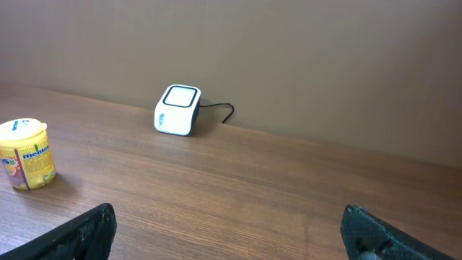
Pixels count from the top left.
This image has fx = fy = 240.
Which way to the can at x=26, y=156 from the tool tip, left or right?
Left
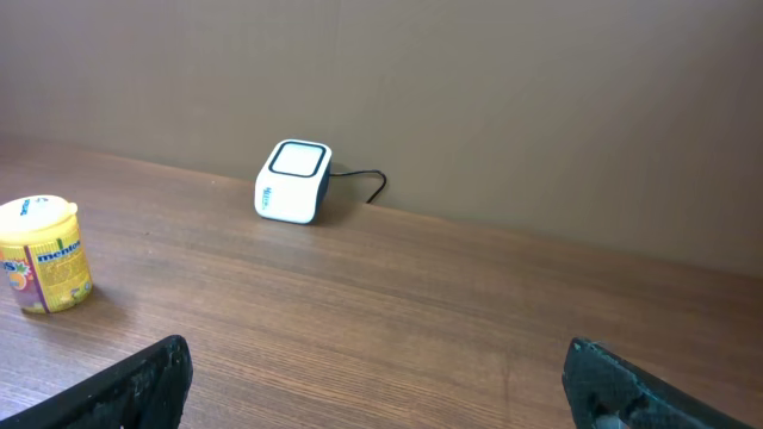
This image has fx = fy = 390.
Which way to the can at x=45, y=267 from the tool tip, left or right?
Left
